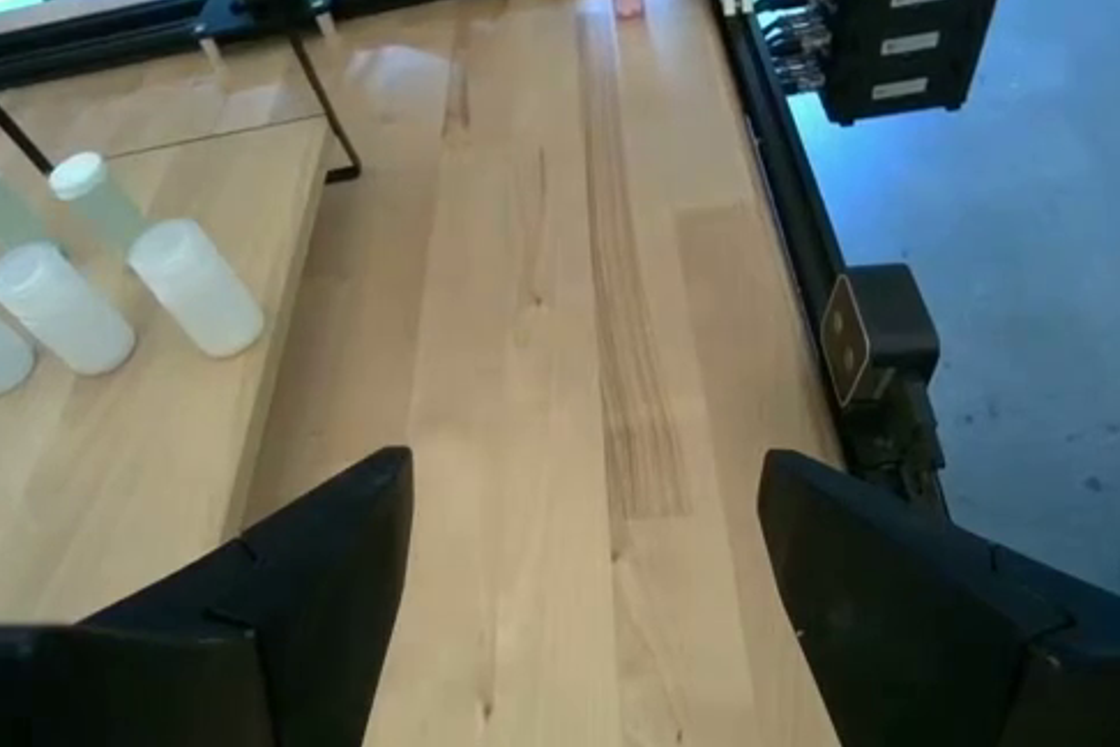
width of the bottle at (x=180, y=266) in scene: 1.3 inches
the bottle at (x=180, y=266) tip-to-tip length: 2.6 inches
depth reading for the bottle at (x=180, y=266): 12.5 inches
